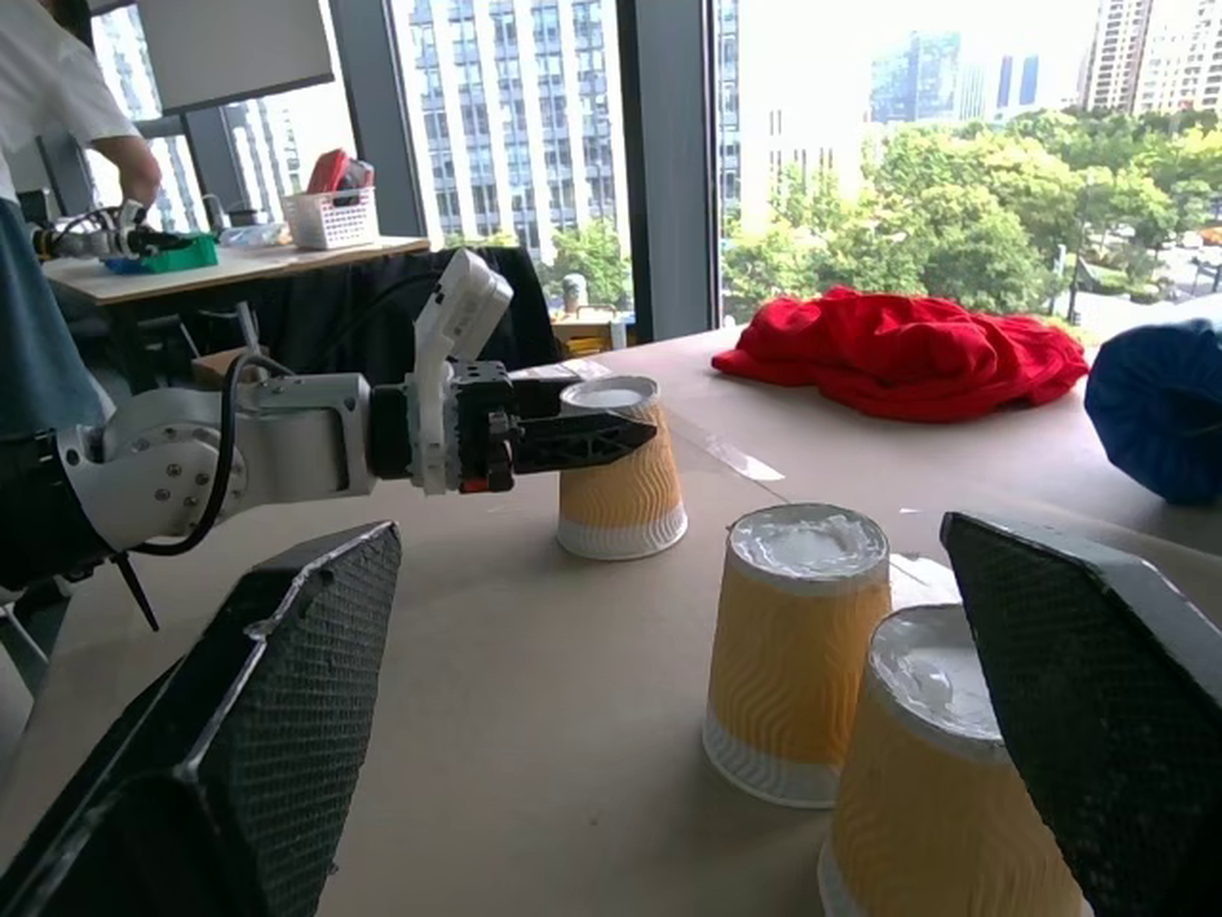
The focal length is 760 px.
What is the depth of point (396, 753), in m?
0.294
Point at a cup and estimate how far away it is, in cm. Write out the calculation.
Pixel: (808, 564)
Edges: (778, 803), (818, 505)
Apparent size = √((818 − 778)² + (803 − 505)²) = 301 px
True size ≈ 10.1 cm
Distance = focal length × true size / apparent size = 760 × 10.1 / 301 = 25.5 cm
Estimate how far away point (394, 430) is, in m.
0.365
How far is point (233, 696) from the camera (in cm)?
6.1
